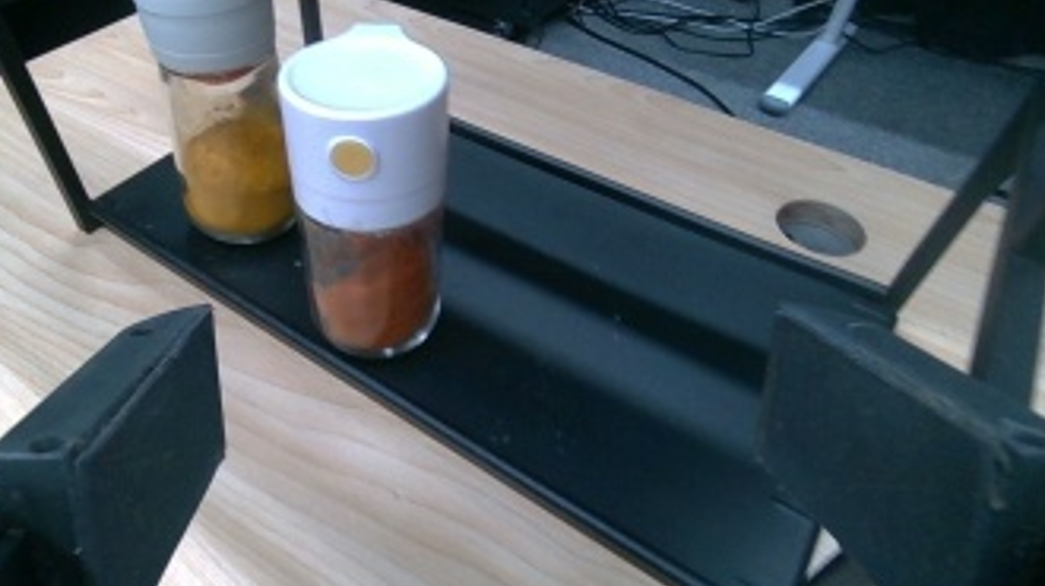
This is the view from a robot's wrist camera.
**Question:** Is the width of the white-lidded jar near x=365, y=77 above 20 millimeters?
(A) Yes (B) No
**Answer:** A

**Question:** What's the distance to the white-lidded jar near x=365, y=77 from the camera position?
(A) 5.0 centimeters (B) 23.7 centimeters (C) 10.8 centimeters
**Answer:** B

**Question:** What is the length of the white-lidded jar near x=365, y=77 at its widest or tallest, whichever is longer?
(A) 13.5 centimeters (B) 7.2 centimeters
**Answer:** A

